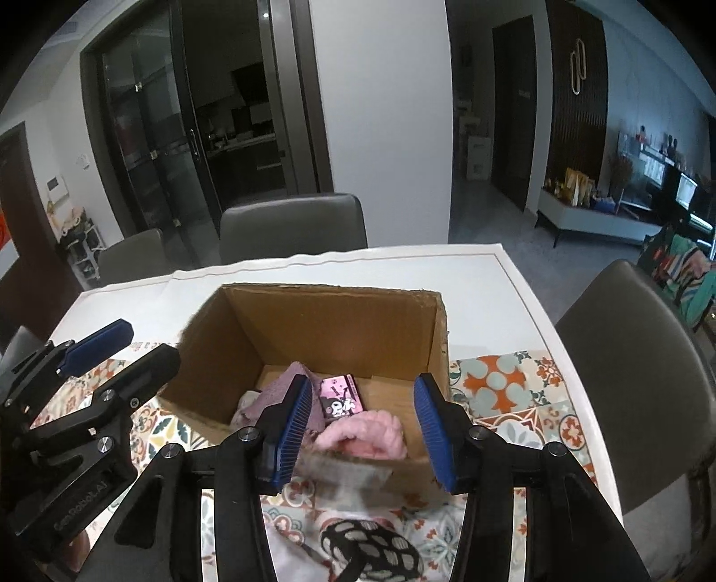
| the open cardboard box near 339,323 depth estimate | 27.1 centimetres |
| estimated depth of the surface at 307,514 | 22.2 centimetres |
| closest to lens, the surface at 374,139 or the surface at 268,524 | The surface at 268,524 |
